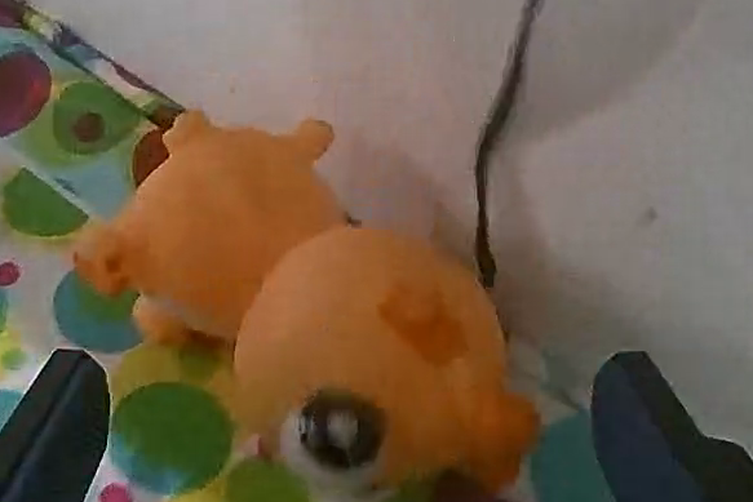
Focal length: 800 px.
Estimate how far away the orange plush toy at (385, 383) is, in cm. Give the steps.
Physical size ≈ 3.9 cm
Edges: (334, 487), (450, 255)
Size in the image = √((450 − 334)² + (487 − 255)²) = 259 px
Distance from the camera = focal length × physical size ÷ size in the image = 800 × 3.9 ÷ 259 = 12.0 cm
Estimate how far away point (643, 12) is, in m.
0.109
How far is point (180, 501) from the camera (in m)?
0.140
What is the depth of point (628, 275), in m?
0.139
